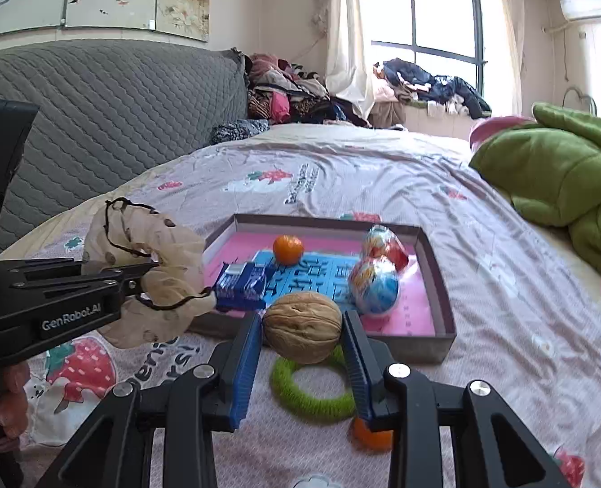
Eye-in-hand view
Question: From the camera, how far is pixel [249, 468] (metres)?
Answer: 0.139 metres

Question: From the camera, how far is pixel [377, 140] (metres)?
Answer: 1.194 metres

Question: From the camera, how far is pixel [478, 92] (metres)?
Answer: 2.317 metres

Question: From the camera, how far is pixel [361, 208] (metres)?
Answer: 0.523 metres

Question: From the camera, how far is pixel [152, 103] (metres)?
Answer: 0.889 metres

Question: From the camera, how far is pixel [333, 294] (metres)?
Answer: 0.305 metres

